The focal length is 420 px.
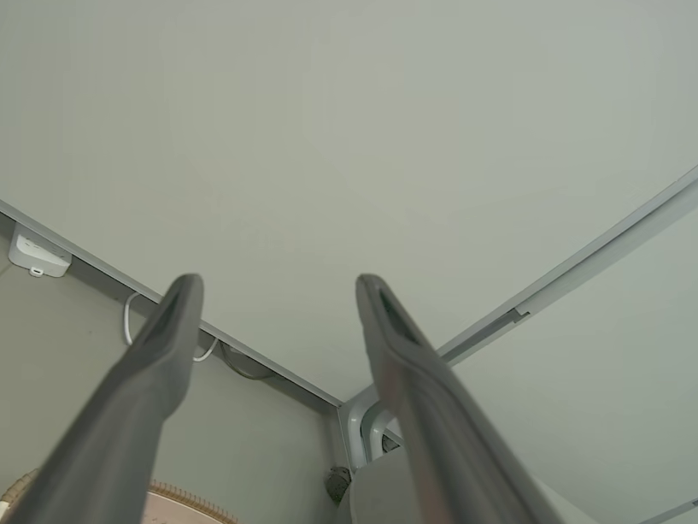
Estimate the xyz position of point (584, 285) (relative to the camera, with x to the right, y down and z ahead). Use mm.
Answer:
(452, 45, 865)

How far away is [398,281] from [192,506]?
49.9 centimetres

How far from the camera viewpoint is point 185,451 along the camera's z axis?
0.66 m

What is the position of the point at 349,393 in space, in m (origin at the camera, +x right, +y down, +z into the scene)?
(-0.001, 0.301, 0.960)

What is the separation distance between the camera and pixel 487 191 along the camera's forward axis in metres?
0.72

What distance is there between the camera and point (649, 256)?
2.773ft

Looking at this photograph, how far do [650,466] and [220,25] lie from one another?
1573 millimetres

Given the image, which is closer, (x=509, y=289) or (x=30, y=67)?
(x=30, y=67)

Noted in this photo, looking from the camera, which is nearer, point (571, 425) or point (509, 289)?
point (509, 289)

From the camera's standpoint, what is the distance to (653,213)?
797mm

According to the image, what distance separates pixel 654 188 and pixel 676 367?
51.9cm

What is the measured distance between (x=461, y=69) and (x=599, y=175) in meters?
0.31

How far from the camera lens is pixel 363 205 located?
69.8 cm

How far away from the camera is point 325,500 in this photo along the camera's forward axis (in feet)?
2.73

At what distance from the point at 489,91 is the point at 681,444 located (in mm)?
1202

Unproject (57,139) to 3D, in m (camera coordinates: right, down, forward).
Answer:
(-0.431, -0.182, 0.558)

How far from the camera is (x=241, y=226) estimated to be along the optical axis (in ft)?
2.24

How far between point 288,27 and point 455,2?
8.66 inches

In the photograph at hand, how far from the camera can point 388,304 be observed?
0.286 ft

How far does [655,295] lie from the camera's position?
902mm

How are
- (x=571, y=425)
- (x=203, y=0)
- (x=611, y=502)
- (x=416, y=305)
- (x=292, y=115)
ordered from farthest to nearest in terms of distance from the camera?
(x=611, y=502), (x=571, y=425), (x=416, y=305), (x=292, y=115), (x=203, y=0)

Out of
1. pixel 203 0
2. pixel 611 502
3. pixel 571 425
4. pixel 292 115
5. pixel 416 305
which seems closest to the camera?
pixel 203 0

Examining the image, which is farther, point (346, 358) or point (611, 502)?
point (611, 502)
